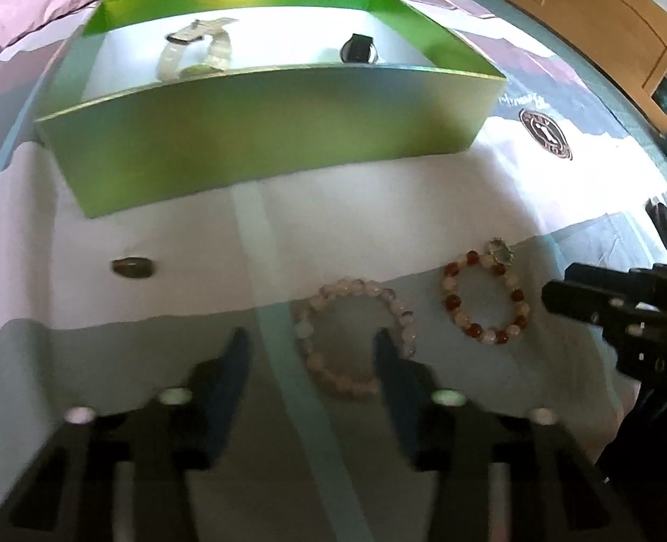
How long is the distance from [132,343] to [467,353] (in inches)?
6.34

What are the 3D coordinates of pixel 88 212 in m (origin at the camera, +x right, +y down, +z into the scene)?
(-0.132, -0.030, 0.141)

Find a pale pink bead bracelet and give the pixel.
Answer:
[353,333]

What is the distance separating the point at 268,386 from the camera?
131mm

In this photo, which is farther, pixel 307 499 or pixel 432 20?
pixel 432 20

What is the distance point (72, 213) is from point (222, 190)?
0.094 m

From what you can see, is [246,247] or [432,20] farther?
[432,20]

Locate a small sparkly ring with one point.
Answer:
(500, 249)

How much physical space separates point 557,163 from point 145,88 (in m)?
0.360

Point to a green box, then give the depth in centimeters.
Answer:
(267, 119), 14.4 centimeters

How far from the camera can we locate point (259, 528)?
0.329 ft

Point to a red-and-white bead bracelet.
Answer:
[484,297]

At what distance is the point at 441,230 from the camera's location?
0.191m

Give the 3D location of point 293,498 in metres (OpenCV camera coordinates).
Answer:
(-0.015, 0.093, 0.110)

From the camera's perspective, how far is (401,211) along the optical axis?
19.1cm

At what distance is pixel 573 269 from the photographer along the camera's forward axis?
0.532ft

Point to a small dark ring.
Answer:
(133, 267)

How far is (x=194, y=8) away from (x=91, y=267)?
24.9cm

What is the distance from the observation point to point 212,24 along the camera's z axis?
170mm

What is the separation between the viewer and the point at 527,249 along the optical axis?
0.203 meters

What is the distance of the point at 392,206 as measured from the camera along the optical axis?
191 millimetres

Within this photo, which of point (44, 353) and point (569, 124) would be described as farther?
point (569, 124)

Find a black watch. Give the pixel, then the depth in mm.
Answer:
(359,49), 217 mm
